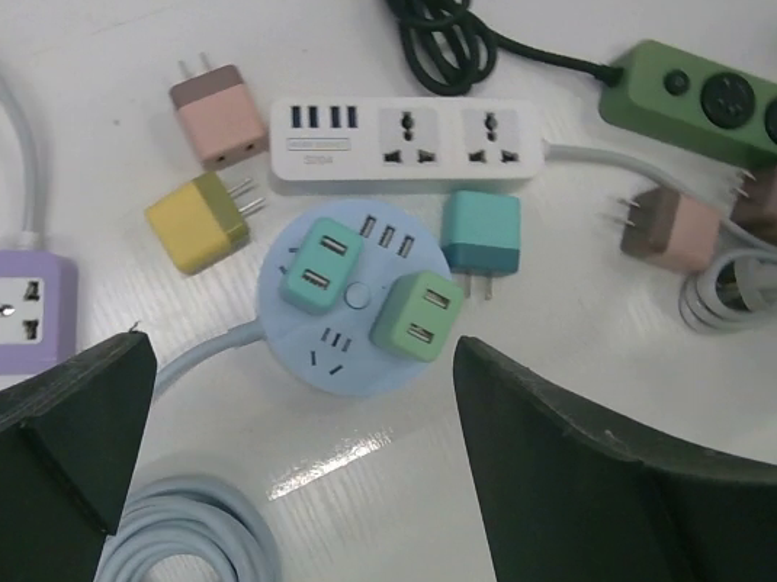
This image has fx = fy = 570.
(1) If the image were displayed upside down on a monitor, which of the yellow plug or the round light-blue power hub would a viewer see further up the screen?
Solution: the round light-blue power hub
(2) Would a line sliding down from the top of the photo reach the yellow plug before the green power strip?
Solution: no
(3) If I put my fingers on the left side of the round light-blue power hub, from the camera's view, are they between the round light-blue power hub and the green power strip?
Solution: no
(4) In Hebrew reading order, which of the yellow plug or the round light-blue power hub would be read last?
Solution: the yellow plug
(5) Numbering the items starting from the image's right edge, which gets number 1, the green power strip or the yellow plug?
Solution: the green power strip
